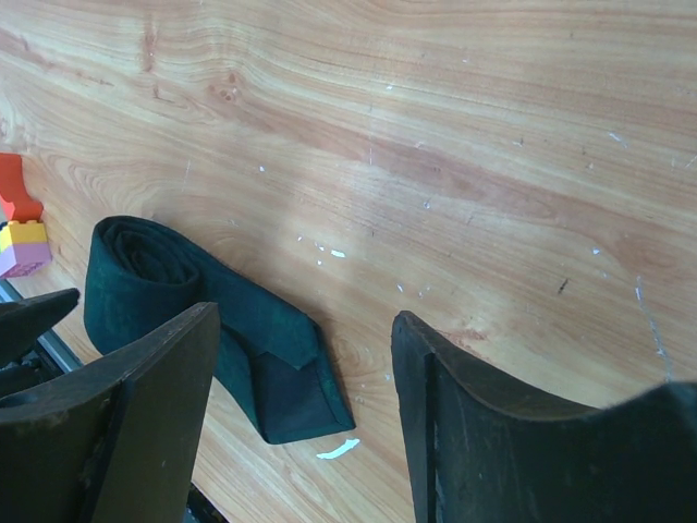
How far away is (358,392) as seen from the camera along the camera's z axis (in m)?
0.24

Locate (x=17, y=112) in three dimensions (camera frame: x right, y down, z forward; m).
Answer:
(-0.336, -0.151, 0.450)

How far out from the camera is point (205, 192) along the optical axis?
294mm

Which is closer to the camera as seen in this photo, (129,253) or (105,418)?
(105,418)

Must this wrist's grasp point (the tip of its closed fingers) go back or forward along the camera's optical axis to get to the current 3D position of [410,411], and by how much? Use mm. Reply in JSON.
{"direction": "back", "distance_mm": 31}

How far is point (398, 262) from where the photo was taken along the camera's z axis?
221 millimetres

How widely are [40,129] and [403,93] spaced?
0.39m

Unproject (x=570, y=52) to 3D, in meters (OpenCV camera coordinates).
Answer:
(0.080, -0.075, 0.172)

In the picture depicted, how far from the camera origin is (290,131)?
250mm

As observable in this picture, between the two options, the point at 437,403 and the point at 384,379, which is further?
the point at 384,379

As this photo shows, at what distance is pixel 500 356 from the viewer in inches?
7.78

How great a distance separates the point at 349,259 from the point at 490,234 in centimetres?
7.2

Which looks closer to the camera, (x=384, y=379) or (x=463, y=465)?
(x=463, y=465)

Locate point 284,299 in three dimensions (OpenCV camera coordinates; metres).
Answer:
(-0.036, 0.021, 0.264)

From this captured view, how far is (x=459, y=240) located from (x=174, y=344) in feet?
0.44

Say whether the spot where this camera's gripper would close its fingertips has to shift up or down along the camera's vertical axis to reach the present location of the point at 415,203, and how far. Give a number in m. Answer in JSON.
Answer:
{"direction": "up", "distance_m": 0.043}

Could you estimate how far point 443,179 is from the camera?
0.668 feet

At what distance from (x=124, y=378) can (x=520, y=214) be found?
15.6 cm

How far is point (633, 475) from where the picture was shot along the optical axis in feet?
0.13

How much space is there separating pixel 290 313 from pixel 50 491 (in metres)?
0.19

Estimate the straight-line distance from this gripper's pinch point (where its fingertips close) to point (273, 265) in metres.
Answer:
0.12

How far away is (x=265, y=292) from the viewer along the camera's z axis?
0.26 m

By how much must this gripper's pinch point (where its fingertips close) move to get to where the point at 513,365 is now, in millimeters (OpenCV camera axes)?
(82, 25, 46)

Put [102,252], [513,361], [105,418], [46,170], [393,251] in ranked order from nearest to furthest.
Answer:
[105,418] < [513,361] < [393,251] < [102,252] < [46,170]

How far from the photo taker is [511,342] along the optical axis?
195 mm

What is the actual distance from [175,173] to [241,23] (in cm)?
10.7

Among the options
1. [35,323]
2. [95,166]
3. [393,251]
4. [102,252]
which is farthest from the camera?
[95,166]
